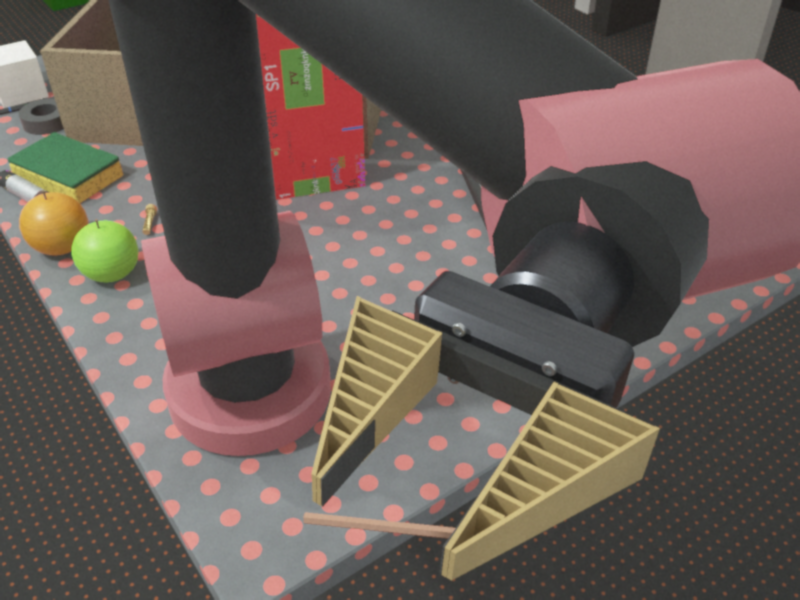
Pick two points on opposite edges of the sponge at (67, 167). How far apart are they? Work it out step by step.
True span ≈ 11.5 cm
Opposite edges: (21, 150), (109, 183)
Apparent span = √((109 − 21)² + (183 − 150)²) = 94 px
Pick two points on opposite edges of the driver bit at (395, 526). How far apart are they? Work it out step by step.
True span ≈ 4.2 cm
Opposite edges: (304, 517), (451, 533)
Apparent span = √((451 − 304)² + (533 − 517)²) = 148 px
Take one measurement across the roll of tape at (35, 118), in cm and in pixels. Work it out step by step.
True span ≈ 4.6 cm
Opposite edges: (22, 123), (58, 112)
Apparent span = √((58 − 22)² + (123 − 112)²) = 38 px
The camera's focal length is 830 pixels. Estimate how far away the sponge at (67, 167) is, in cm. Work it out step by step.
Depth = focal length × true span ÷ apparent span = 830 × 11.5 ÷ 94 = 101.5 cm
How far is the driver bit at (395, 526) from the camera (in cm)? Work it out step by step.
Depth = focal length × true span ÷ apparent span = 830 × 4.2 ÷ 148 = 23.6 cm
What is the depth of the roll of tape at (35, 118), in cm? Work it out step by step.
Depth = focal length × true span ÷ apparent span = 830 × 4.6 ÷ 38 = 100.5 cm
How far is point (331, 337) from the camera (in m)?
0.771
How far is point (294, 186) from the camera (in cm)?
93.4
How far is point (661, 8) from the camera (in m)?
2.930
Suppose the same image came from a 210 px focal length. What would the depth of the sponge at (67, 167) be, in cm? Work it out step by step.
Depth = focal length × true span ÷ apparent span = 210 × 11.5 ÷ 94 = 25.7 cm
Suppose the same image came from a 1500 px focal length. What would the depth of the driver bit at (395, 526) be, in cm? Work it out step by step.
Depth = focal length × true span ÷ apparent span = 1500 × 4.2 ÷ 148 = 42.6 cm
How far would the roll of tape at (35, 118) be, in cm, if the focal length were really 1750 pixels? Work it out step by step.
Depth = focal length × true span ÷ apparent span = 1750 × 4.6 ÷ 38 = 211.8 cm
